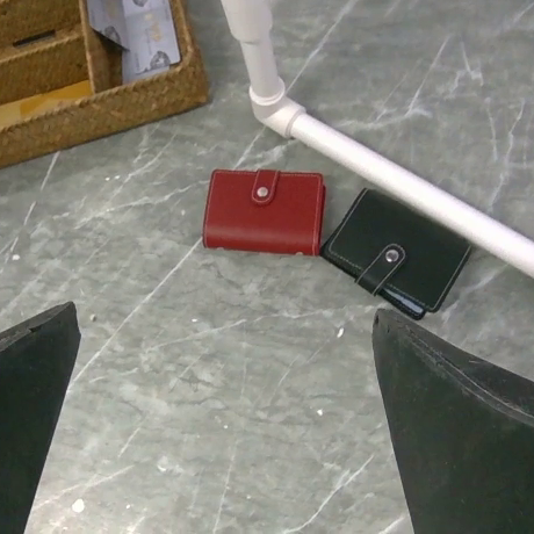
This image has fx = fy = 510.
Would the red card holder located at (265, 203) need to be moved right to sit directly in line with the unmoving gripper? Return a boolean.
False

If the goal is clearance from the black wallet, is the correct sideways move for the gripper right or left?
Left

